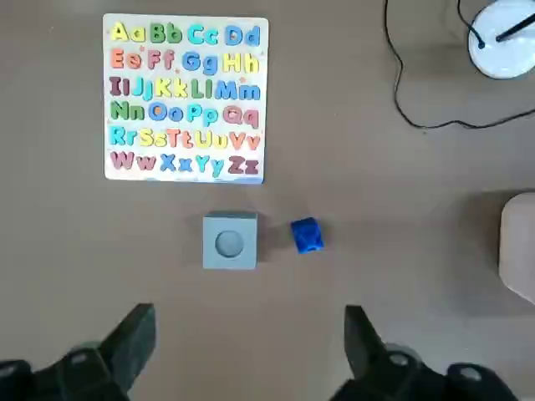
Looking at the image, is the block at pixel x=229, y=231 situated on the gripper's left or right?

Left

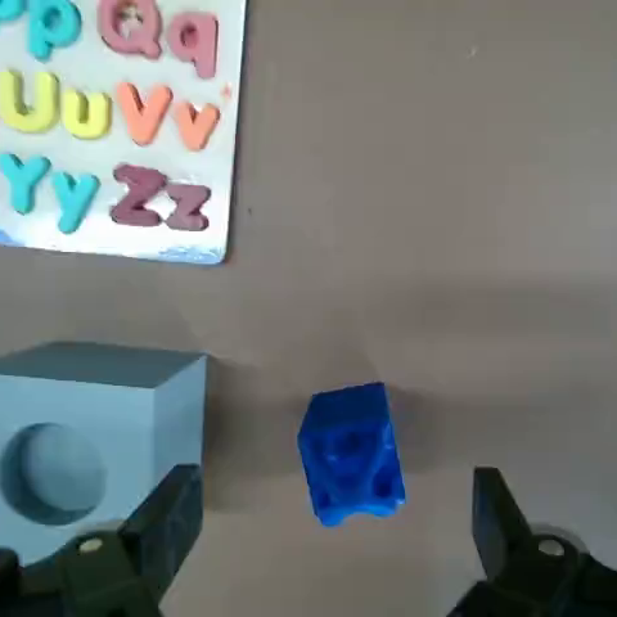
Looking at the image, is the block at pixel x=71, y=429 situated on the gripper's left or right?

Left

